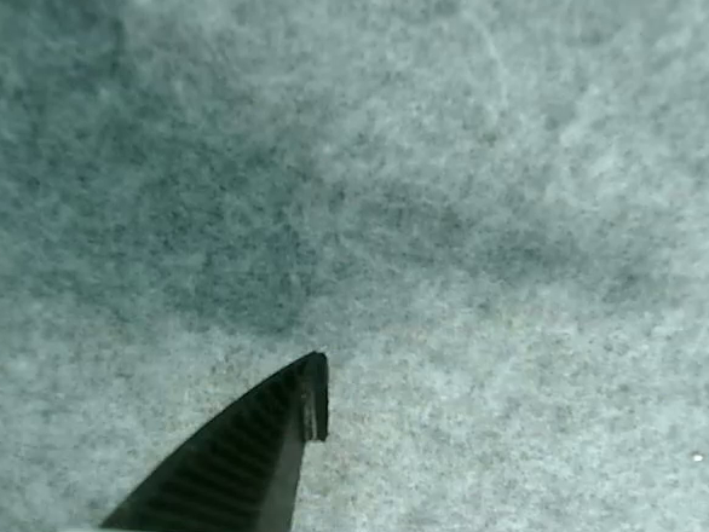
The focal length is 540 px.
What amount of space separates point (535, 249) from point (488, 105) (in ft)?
0.109

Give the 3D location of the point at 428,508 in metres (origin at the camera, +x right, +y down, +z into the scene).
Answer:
(0.019, 0.063, 0.141)

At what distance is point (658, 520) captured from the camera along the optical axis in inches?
5.57

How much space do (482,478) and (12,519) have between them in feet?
0.401

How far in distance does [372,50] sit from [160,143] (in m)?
0.048

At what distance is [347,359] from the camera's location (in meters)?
0.130

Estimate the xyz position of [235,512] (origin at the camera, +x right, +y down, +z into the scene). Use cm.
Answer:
(-1.8, 3.7, 8.2)

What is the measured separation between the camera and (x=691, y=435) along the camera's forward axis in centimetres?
13.4

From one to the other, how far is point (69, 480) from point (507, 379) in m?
0.113

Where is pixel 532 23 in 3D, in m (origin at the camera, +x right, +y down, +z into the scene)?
(0.036, -0.048, 0.108)

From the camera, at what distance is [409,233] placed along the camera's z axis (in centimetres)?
12.0

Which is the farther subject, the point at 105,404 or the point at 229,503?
the point at 105,404

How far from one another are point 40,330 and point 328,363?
67 mm

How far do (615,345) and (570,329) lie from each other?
0.039ft

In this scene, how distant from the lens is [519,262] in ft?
0.400

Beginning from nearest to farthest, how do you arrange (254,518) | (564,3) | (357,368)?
(254,518) → (564,3) → (357,368)

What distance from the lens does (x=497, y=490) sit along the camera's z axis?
140 mm

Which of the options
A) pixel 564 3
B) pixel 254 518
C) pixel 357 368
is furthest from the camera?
pixel 357 368

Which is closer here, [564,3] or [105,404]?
[564,3]

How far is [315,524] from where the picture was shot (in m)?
0.142

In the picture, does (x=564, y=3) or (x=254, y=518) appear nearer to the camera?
(x=254, y=518)

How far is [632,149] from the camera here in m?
0.115

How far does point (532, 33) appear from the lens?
0.109 metres
